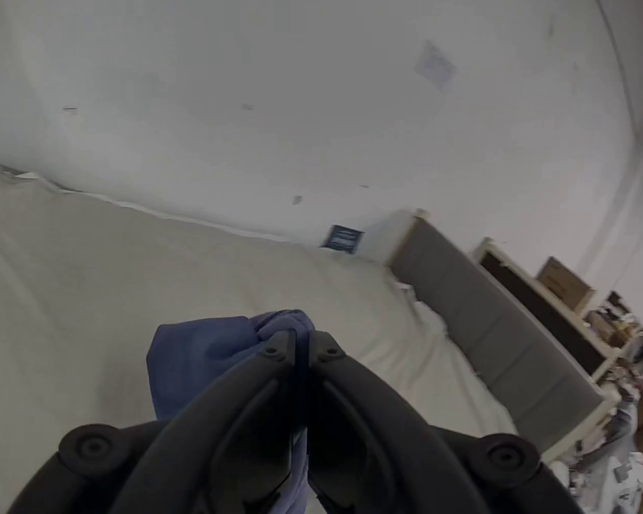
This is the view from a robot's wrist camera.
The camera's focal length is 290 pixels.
Of the point at (57, 267) and the point at (262, 207), the one nearer the lens is the point at (57, 267).
Of the point at (65, 176) and the point at (400, 130), the one nearer the lens is the point at (65, 176).
Of the point at (424, 120) and the point at (399, 356), the one nearer the lens is the point at (399, 356).
The point at (171, 19) appears at a camera distance of 642 mm.
Straight-line distance, the point at (65, 176) to the point at (57, 267): 553 mm.
The direct distance between the point at (399, 356) and the point at (171, 19) works out to 1329 mm.
